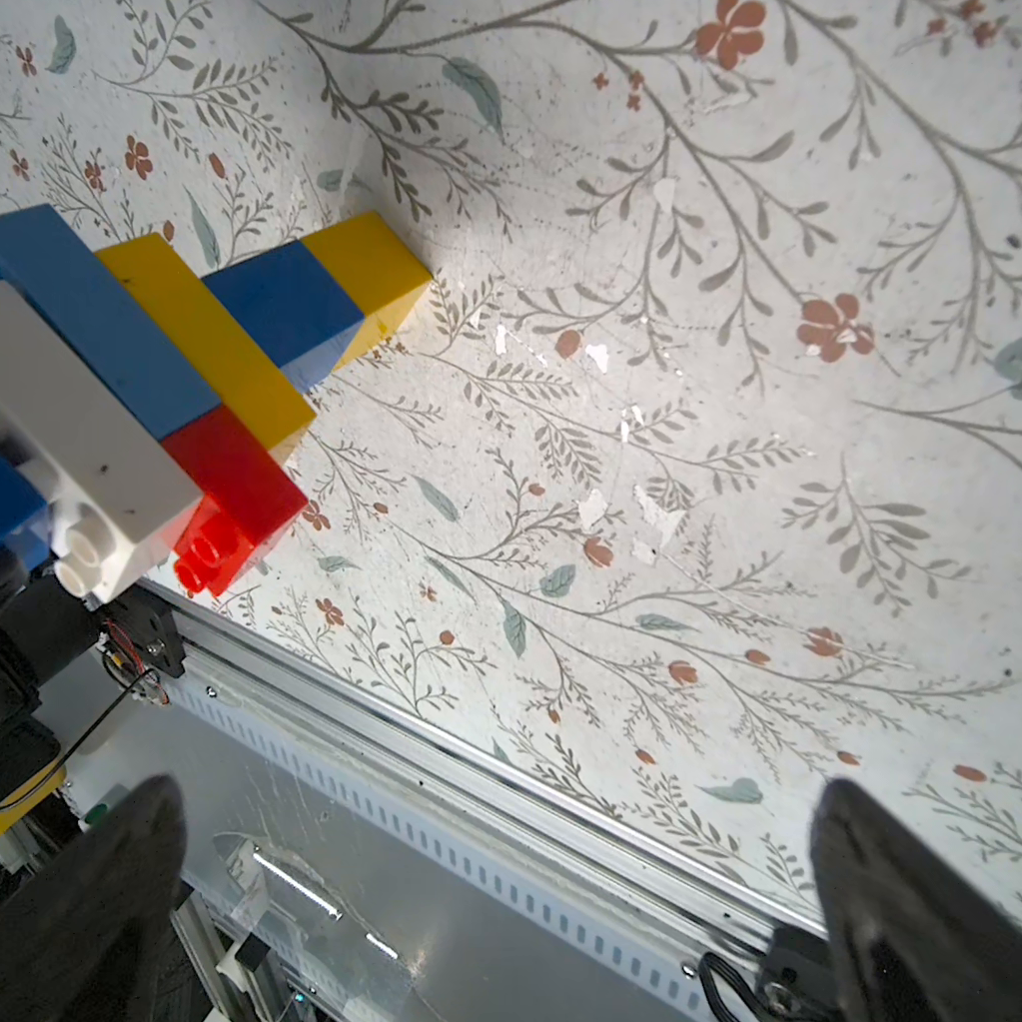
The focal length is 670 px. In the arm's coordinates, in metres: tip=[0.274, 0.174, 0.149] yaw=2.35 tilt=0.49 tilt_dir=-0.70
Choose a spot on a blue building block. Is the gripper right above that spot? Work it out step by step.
Blue building block: at (154, 344)
Spot straight below the gripper: (730, 395)
Error right in the image ≈ -0.113 m
Error up in the image ≈ 0.033 m
Image right, in the arm's axes = (cos(yaw), sin(yaw)) = (cos(2.35), sin(2.35)) = (-0.703, 0.711)
Image up, in the arm's axes = (-sin(yaw), cos(yaw)) = (-0.711, -0.703)
Move = error right × image right + error up × image up = -0.113 × (-0.703, 0.711) + 0.033 × (-0.711, -0.703) = (0.056, -0.104) m
New position = tip + move = (0.274, 0.174) + (0.056, -0.104) = (0.330, 0.070) m
Length of the move = √(0.056² + (-0.104)²) = 0.118 m
Lined up (within 0.02 m)? 0.118 ≥ 0.02, so no
